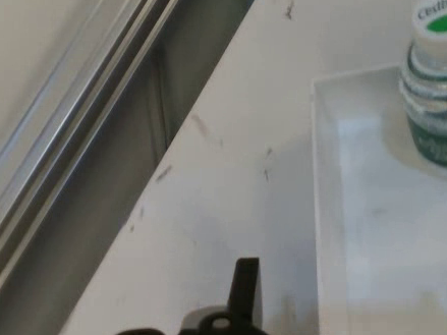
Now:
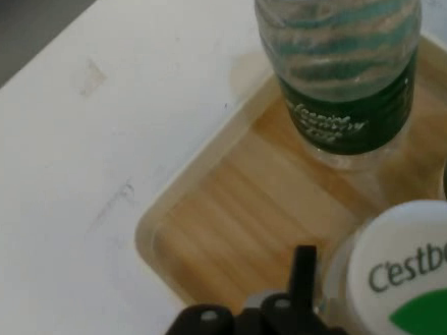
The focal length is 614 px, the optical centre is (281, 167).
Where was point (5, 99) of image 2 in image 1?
out of view
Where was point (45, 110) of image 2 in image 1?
out of view
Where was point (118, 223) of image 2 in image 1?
out of view
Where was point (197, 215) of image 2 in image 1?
out of view
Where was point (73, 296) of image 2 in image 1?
out of view
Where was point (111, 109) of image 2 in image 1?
out of view
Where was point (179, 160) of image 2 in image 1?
out of view
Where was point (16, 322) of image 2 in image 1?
out of view
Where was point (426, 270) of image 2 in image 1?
moved
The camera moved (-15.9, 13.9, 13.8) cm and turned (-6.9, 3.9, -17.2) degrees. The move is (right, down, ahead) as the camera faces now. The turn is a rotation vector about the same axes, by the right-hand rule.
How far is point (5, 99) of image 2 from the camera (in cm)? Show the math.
In image 1: out of view, so can't triangulate
Estimated depth ≈ 37.9 cm
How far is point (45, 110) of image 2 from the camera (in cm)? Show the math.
In image 1: out of view, so can't triangulate
Estimated depth ≈ 37.2 cm
